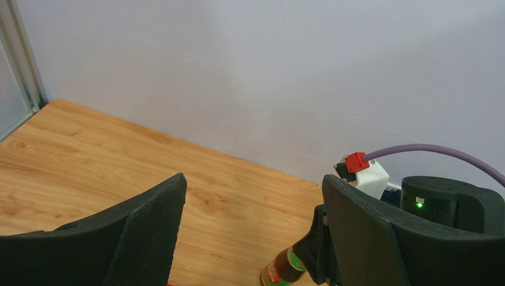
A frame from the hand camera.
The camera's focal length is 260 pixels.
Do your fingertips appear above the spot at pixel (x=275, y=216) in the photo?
Yes.

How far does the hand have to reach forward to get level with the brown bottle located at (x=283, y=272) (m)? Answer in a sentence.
The brown bottle located at (x=283, y=272) lies ahead of the gripper tips, along the gripper axis, by 0.029 meters.

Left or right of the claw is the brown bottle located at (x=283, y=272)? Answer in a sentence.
To grasp the brown bottle located at (x=283, y=272), the jaws have to slide right.

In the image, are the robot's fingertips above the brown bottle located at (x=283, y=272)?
Yes.

